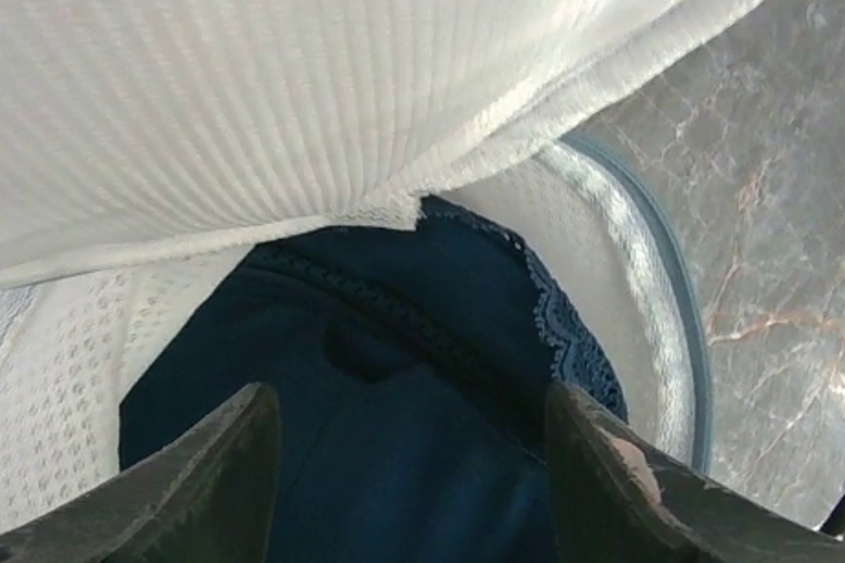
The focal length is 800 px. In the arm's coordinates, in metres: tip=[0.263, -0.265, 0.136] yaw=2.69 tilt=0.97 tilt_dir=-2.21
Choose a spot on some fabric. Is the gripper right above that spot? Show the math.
Fabric: pixel (409, 332)
Going straight down, the gripper lands at: (350, 389)
Offset right in the image: about 0.015 m
Offset up in the image: about 0.014 m
Image right, in the arm's axes = (cos(yaw), sin(yaw)) = (cos(2.69), sin(2.69)) = (-0.900, 0.436)
Image up, in the arm's axes = (-sin(yaw), cos(yaw)) = (-0.436, -0.900)
Move = offset right * image right + offset up * image up = 0.015 * (-0.900, 0.436) + 0.014 * (-0.436, -0.900) = (-0.020, -0.006) m
Target = tip + move = (0.263, -0.265) + (-0.020, -0.006) = (0.243, -0.271) m
Length of the move = sqrt((-0.020)^2 + (-0.006)^2) = 0.021 m
Lined up (within 0.02 m)? 0.021 >= 0.02, so no
